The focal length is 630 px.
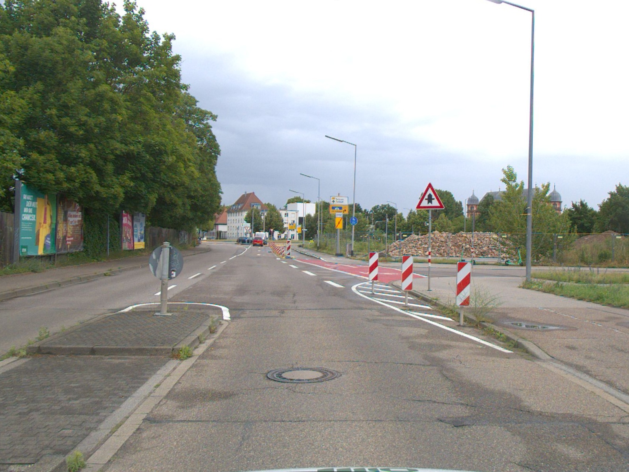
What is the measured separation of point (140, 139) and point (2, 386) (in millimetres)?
25452

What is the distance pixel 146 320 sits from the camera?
1033 cm

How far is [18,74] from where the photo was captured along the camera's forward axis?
24.8 m

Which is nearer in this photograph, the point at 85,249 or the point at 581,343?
the point at 581,343

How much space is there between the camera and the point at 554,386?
21.2 ft

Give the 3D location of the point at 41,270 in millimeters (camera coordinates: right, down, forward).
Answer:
(-9578, 1148, 22557)

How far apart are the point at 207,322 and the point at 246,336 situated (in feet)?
3.47

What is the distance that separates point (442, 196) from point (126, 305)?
9344 mm

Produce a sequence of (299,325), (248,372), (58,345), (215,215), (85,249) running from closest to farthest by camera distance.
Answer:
(248,372), (58,345), (299,325), (85,249), (215,215)

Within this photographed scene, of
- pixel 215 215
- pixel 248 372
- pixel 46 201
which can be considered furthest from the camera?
pixel 215 215

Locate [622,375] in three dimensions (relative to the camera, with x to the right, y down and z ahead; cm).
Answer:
(346, 149, 704)

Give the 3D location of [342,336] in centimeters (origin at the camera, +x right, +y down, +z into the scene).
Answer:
(44, 149, 980)

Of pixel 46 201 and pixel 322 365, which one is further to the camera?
pixel 46 201

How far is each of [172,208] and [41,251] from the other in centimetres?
1742

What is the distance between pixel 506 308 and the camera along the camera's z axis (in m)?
13.3

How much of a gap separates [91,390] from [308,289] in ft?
40.8

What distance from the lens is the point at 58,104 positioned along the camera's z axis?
2523 cm

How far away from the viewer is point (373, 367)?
24.1 ft

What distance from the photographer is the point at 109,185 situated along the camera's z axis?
27600 millimetres

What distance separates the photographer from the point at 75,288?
18475 mm

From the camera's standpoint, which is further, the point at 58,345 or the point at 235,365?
the point at 58,345

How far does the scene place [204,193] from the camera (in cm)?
5620

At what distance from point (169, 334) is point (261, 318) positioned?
10.9ft
